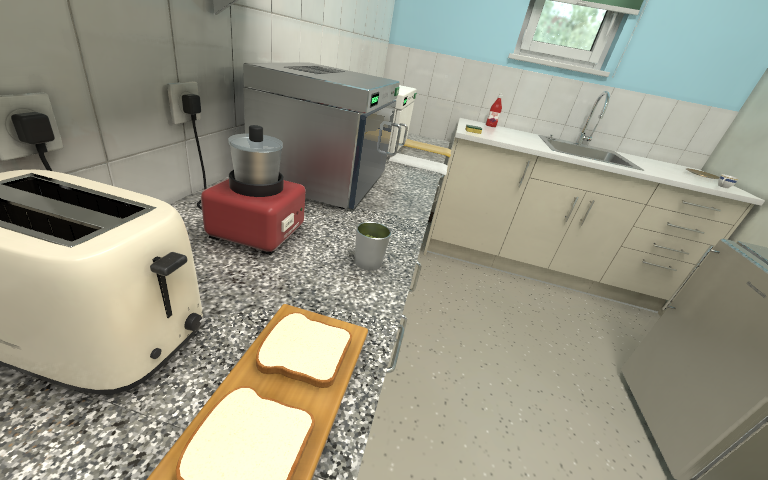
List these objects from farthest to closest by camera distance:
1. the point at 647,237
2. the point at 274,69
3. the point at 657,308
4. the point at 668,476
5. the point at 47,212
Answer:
1. the point at 657,308
2. the point at 647,237
3. the point at 668,476
4. the point at 274,69
5. the point at 47,212

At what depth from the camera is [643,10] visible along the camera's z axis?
2.075m

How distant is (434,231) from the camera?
94.81 inches

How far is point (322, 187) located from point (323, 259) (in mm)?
271

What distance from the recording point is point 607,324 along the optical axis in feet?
7.100

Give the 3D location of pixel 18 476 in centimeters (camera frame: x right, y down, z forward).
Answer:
(-34.7, 22.4, 32.2)

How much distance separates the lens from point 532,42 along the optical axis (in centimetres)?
232.3

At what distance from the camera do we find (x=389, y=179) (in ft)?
3.965

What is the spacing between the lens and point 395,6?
2.353m

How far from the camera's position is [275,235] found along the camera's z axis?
2.204 feet

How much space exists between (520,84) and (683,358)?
1.891 metres

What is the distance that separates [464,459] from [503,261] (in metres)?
1.475

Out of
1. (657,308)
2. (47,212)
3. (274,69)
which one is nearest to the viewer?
(47,212)

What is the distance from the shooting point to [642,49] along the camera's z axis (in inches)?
85.05

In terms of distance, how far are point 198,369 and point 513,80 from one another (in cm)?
260.7

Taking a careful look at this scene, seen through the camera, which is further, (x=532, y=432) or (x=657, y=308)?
(x=657, y=308)

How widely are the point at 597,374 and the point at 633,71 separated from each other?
1933 millimetres

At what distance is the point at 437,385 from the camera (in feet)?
5.075

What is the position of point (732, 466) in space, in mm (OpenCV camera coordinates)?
(1247, 811, 1213)

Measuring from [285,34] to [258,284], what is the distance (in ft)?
3.021

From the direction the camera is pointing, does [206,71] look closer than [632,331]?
Yes

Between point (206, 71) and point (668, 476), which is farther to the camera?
point (668, 476)

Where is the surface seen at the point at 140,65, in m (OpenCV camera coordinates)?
(-0.472, -0.339, 0.658)
